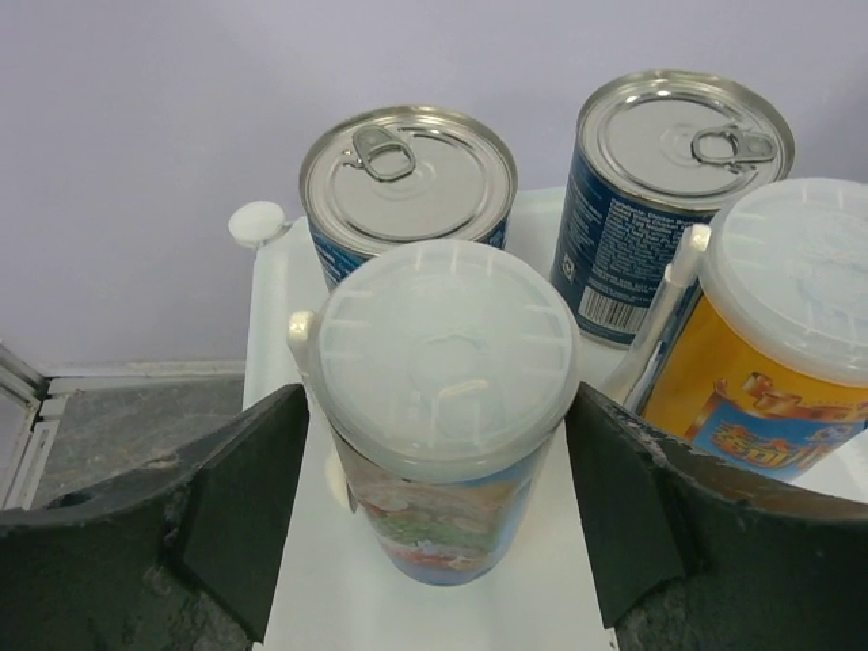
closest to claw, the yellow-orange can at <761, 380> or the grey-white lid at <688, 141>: the yellow-orange can
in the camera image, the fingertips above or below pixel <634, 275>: below
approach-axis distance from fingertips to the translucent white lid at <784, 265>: 1.7 cm
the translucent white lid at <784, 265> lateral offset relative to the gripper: 9.1 cm right
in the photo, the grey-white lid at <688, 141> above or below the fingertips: above
